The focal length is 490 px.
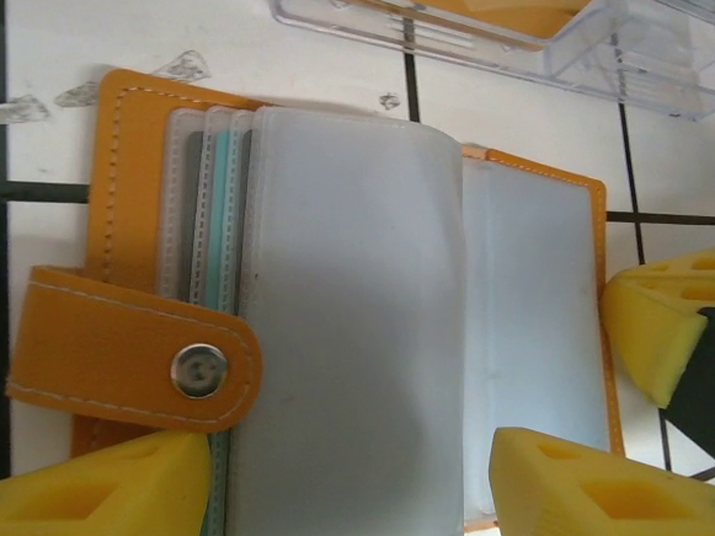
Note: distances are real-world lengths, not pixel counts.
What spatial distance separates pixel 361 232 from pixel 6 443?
7.8 cm

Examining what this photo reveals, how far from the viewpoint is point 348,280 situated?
102 millimetres

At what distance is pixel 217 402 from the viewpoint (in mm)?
84

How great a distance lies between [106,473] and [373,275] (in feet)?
0.200

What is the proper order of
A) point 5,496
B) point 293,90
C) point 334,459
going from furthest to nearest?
point 293,90, point 334,459, point 5,496

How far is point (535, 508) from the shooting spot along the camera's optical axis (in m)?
0.074

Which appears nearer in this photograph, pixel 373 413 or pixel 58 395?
pixel 58 395

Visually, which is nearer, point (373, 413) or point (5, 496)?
point (5, 496)

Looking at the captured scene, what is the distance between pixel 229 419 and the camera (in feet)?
0.278

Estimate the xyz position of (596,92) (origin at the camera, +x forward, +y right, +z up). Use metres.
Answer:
(0.181, 0.088, 0.065)

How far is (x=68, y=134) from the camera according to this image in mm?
96

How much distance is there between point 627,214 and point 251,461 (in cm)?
16.2

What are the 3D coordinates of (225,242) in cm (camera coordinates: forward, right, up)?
(10.1, -2.8, 0.5)

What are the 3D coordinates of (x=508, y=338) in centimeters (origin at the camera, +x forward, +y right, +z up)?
(13.5, 4.2, -2.0)

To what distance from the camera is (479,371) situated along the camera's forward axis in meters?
0.129

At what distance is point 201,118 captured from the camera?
0.107 metres

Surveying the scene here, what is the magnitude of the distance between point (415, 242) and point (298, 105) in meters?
0.046

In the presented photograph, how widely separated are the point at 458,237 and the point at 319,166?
0.039m

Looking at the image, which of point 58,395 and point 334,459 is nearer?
point 58,395

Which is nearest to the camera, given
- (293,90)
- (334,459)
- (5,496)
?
(5,496)

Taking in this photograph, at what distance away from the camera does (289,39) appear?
12.3cm

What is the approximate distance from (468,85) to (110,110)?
0.103 meters

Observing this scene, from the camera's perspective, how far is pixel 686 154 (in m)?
0.208
